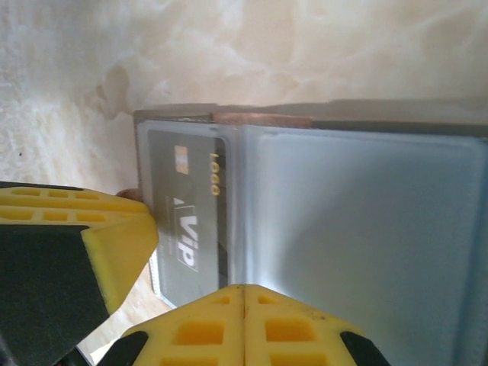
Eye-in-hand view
**Question:** Determine the axial distance between the fingertips and the grey card at (187,221). Give it in cm.
**Answer:** 4.4 cm

**Question:** Please state the horizontal and vertical adjustment that aligns the gripper's axis with the pale blue-grey pocket at (359,228). Give it in cm.
**Answer:** 3.1 cm right / 2.6 cm up

**Question:** Is the grey card at (187,221) to your left, gripper-wise?
**Answer:** Yes

**Question:** How far away does the pale blue-grey pocket at (359,228) sit from the point where this was shot (cm)?
**Answer:** 8.3 cm

